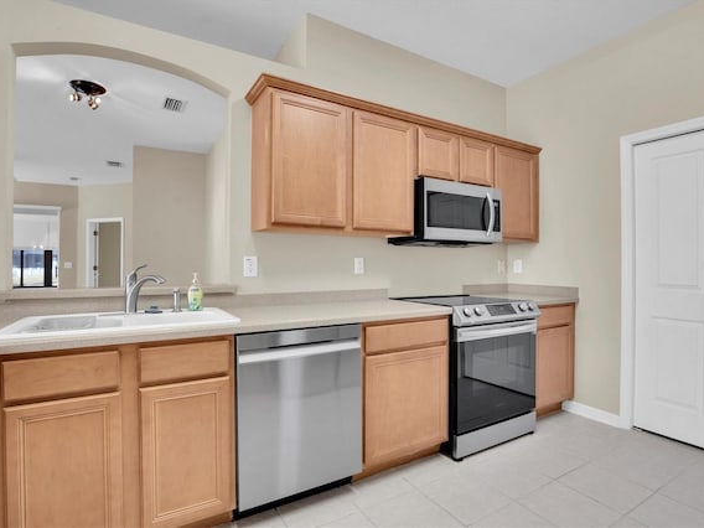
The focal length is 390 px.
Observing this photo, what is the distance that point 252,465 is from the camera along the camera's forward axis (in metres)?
1.74

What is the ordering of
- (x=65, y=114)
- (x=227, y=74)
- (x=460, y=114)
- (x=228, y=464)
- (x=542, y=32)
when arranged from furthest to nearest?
(x=65, y=114) → (x=460, y=114) → (x=542, y=32) → (x=227, y=74) → (x=228, y=464)

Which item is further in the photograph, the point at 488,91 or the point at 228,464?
the point at 488,91

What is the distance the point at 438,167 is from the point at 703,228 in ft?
5.56

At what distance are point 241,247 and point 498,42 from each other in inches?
97.3

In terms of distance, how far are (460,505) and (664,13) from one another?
3340 mm

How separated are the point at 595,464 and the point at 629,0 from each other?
2.89m

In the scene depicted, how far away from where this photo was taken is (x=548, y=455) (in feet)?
7.97

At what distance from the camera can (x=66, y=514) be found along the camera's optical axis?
144 centimetres

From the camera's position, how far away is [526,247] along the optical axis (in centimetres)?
356

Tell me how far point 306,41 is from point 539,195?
7.56 ft

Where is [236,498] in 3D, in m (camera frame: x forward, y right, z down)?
(1.73, -0.51, 1.04)

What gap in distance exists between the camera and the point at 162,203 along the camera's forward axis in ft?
18.7

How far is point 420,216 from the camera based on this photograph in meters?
2.69

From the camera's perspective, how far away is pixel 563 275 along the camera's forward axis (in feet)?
10.7

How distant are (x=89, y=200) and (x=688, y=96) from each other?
29.3 feet

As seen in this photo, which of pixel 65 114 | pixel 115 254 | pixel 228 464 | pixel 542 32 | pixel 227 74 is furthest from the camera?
pixel 115 254

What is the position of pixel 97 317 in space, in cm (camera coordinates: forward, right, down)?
(191, -125, 26)

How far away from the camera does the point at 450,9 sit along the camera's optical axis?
261 cm

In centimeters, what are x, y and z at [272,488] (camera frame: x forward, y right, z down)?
(179, -37, 103)

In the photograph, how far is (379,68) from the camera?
2977 mm

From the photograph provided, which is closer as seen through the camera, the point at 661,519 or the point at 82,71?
the point at 661,519

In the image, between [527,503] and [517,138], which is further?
[517,138]
